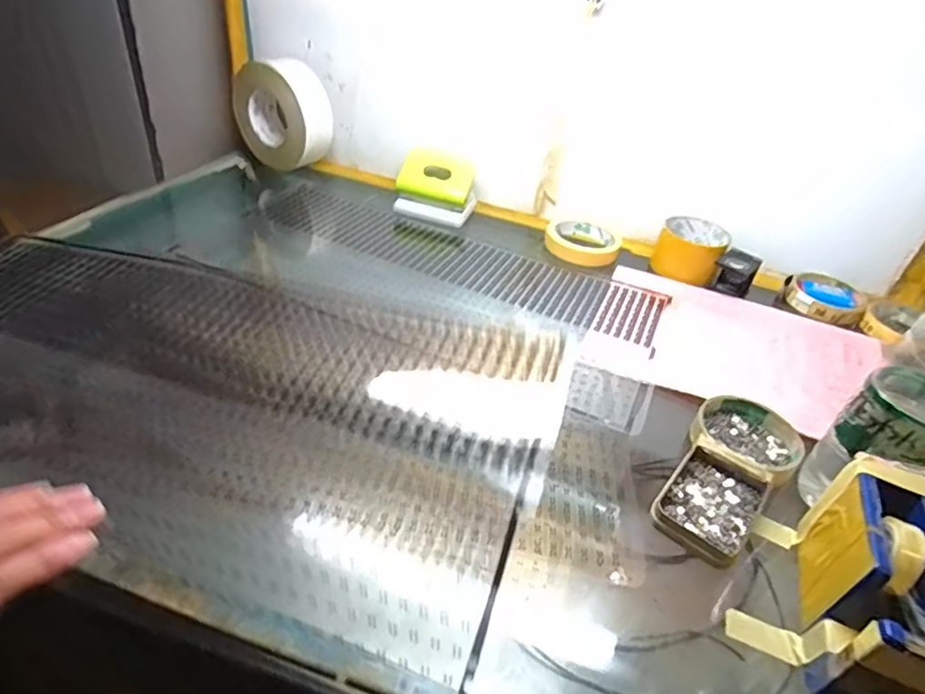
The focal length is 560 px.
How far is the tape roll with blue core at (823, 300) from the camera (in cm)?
66.5
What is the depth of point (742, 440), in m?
0.449
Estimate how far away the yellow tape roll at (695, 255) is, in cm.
68.9
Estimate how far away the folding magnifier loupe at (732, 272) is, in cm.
65.7
